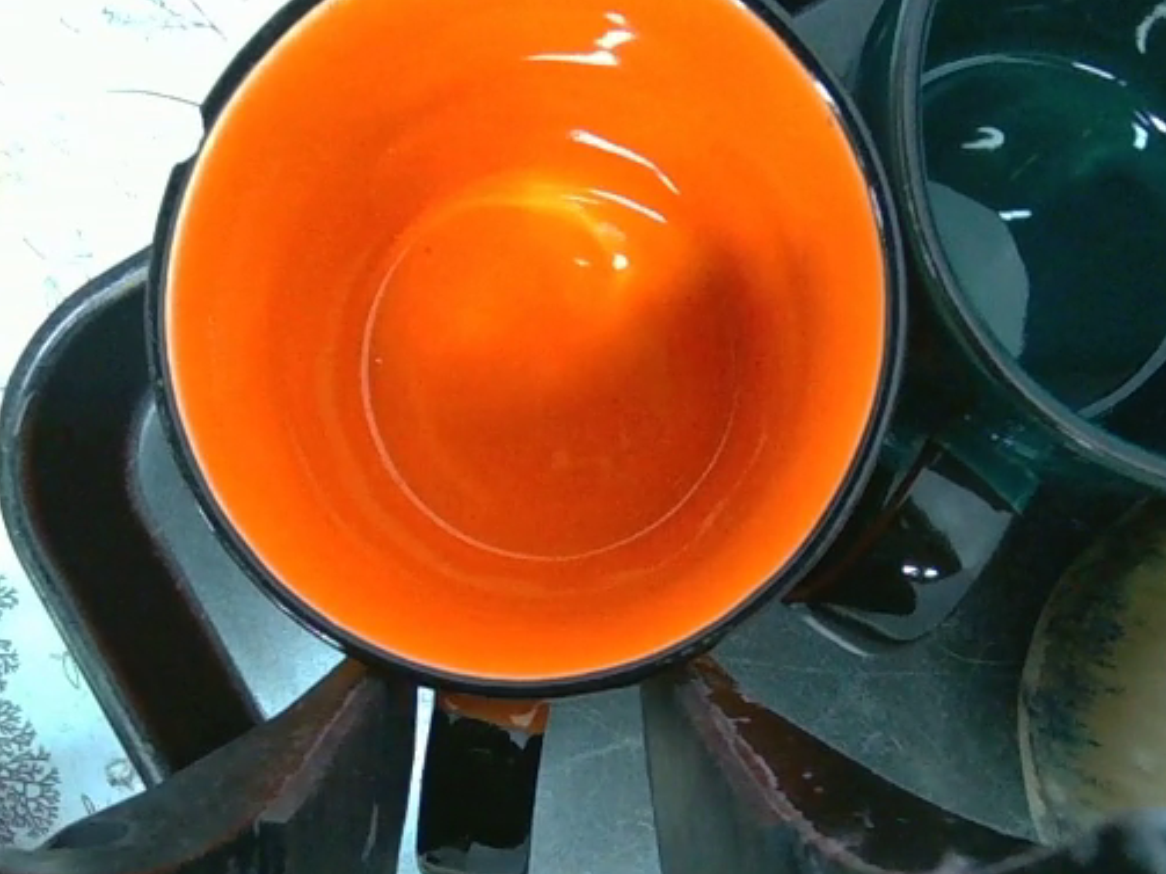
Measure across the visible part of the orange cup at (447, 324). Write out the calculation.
Actual size: about 8.1 cm
Opposite edges: (154, 324), (898, 324)
Size in pixels = 898 - 154 = 744 px
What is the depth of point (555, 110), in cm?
12.6
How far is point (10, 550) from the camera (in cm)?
20.8
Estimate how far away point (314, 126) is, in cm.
11.8
